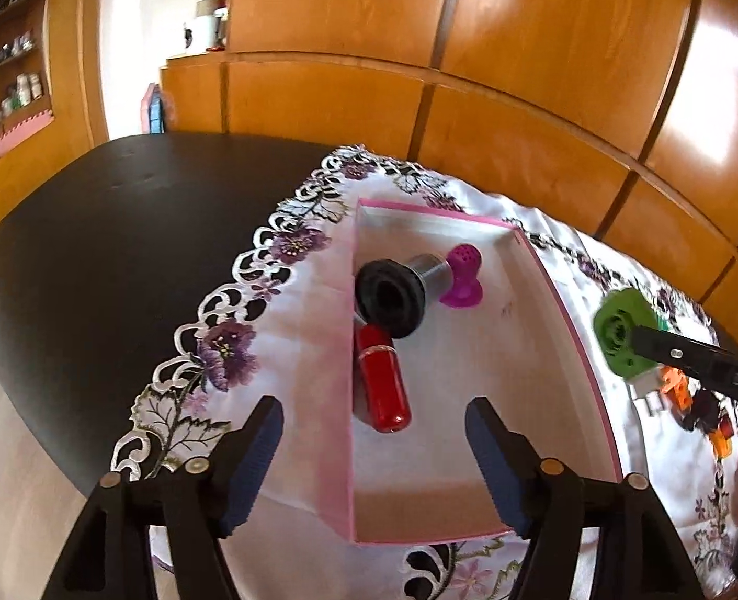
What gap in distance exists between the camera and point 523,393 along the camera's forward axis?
0.223 meters

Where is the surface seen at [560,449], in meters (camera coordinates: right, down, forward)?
(0.144, 0.110, 0.191)

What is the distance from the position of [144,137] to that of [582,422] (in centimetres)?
90.3

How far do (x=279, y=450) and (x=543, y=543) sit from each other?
164mm

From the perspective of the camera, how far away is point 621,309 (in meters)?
0.168

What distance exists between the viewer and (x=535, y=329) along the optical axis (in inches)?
10.66

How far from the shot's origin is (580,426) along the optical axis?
20.2 cm

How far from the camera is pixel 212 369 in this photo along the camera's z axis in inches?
8.03

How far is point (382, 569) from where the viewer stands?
134mm

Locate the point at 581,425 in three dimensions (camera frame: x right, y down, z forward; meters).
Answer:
(0.171, 0.099, 0.203)

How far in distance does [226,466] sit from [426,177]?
0.461 meters

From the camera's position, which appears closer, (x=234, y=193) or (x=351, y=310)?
(x=351, y=310)

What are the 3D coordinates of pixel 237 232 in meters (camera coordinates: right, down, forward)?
(-0.138, -0.072, 0.314)

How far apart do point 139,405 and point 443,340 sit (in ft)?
0.768

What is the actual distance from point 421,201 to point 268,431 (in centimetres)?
35.7

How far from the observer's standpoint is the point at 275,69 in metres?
0.450

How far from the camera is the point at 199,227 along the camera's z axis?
0.315 m

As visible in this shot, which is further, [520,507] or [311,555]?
[311,555]

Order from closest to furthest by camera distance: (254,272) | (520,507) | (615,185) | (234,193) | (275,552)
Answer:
(520,507), (275,552), (254,272), (234,193), (615,185)

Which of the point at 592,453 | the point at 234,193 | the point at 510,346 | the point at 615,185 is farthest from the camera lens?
the point at 615,185

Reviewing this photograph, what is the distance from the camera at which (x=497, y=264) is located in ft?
1.073

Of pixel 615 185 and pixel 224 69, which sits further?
pixel 224 69

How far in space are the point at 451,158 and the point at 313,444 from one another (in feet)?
1.609
